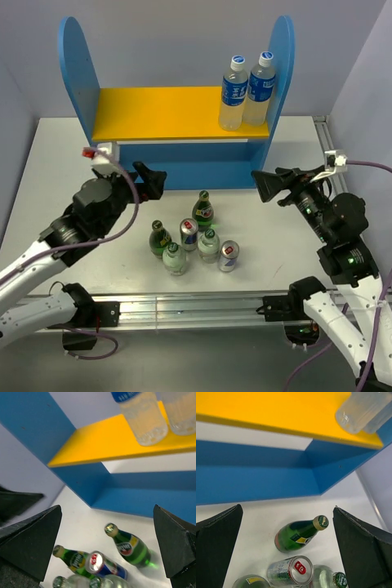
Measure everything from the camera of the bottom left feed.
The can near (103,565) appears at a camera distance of 37.0 centimeters.
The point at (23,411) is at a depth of 50.6 centimeters.
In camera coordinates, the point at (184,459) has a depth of 58.2 centimeters.
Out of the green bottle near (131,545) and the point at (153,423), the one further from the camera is the green bottle near (131,545).
